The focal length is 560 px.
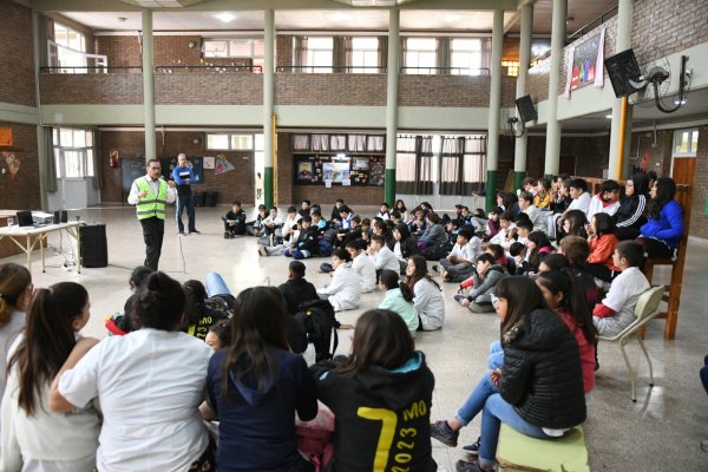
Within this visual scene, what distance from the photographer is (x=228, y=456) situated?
2275mm

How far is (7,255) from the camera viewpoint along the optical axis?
10008mm

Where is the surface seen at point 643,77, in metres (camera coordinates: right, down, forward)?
(4.27, -2.34, 8.27)

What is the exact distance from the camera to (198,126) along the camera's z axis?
17.9 meters

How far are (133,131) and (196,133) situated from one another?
225 cm

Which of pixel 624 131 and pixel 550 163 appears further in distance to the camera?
pixel 550 163

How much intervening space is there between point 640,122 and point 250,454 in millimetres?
15215

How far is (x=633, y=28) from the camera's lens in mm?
8906

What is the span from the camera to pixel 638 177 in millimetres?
6250

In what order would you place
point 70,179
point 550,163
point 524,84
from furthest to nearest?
1. point 70,179
2. point 524,84
3. point 550,163

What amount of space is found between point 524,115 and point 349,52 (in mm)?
7612

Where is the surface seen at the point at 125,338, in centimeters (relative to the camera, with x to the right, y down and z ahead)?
(-94, 42, 230)

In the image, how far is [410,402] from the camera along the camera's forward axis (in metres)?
2.26

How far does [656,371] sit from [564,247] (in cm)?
139

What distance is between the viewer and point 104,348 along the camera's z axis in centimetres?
226

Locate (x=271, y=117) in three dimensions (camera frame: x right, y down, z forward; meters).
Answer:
(-2.33, -3.38, 15.98)

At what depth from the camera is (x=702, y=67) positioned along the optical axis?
6.99 metres

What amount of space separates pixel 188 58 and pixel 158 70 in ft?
3.78

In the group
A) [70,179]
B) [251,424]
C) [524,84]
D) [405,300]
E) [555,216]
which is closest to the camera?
[251,424]

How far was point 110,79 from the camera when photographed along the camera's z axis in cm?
1625

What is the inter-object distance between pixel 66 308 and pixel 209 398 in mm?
731

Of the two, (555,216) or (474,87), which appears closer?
(555,216)

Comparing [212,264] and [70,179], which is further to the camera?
[70,179]
